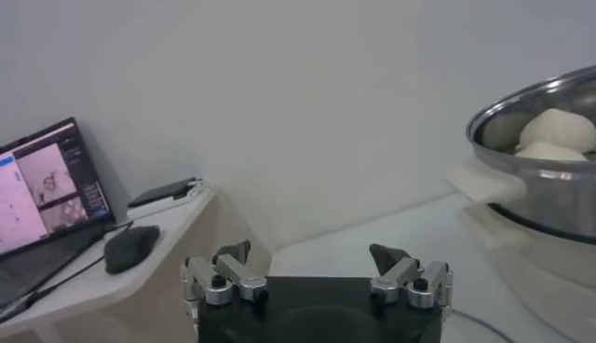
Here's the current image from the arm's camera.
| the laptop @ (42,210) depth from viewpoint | 27.7 inches |
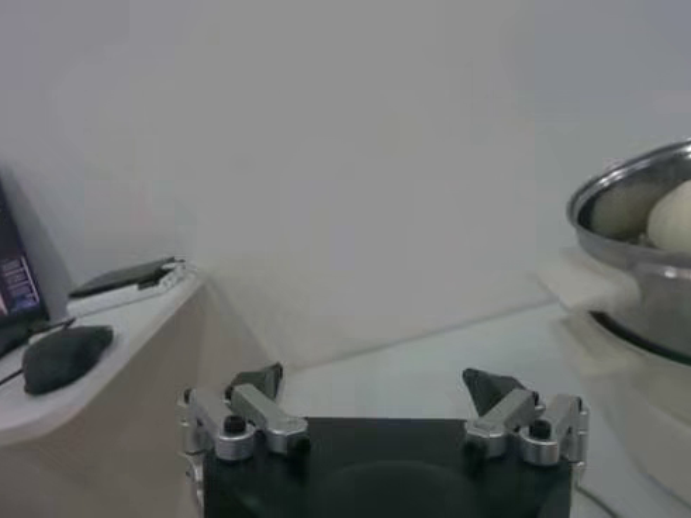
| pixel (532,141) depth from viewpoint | 23.8 inches |
